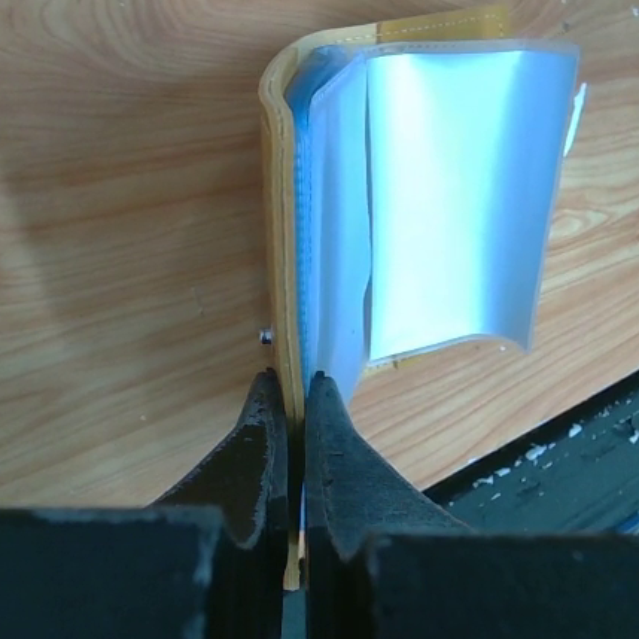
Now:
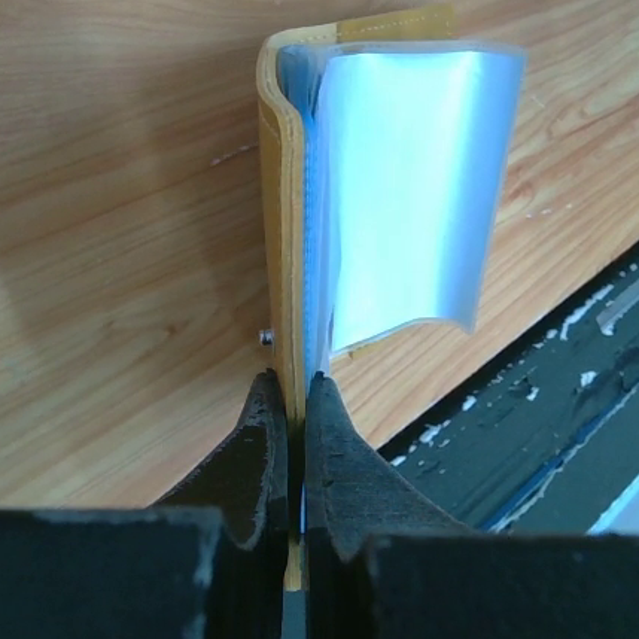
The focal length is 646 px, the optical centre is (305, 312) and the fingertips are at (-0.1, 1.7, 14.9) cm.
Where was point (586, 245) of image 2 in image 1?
out of view
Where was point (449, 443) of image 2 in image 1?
[551, 466]
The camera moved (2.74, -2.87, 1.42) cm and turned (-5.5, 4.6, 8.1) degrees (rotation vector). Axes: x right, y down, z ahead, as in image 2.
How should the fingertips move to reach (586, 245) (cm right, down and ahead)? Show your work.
Match in image 1: out of view, so can't triangulate
Estimated depth: about 29.4 cm
Right of the camera = (x - centre x) * depth / focal length = (586 - 305) * 29.4 / 646 = 12.8 cm
Down from the camera = (y - centre y) * depth / focal length = (245 - 312) * 29.4 / 646 = -3.0 cm
Offset = (right, down, depth) - fingertips = (12.8, -3.0, 29.4) - (-0.1, 1.7, 14.9) = (12.9, -4.7, 14.5) cm
Between the fingers? no
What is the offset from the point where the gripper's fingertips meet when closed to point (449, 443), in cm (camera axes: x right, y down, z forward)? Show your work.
Match in image 1: (551, 466)
Lens distortion: small
Without the rotation = (551, 466) rotated by (5.5, -4.6, -8.1) degrees = (504, 368)
Parallax in y = 368 - 443 = -75 px
Pixels from centre = 368 - 312 = 56 px
Depth = (focal length * move down - pixels from centre * move ahead) / parallax = (646 * (-2.87) - 56 * 1.42) / (-75) = (-1854.02 - 79.52) / (-75) = -1933.54 / (-75) = 25.8 cm
Right of the camera = (x - centre x) * depth / focal length = (449 - 305) * 25.8 / 646 = 5.8 cm
Down from the camera = (y - centre y) * depth / focal length = (443 - 312) * 25.8 / 646 = 5.2 cm
Offset = (right, down, depth) - fingertips = (5.8, 5.2, 25.8) - (-0.1, 1.7, 14.9) = (5.9, 3.5, 10.9) cm
Between the fingers? no
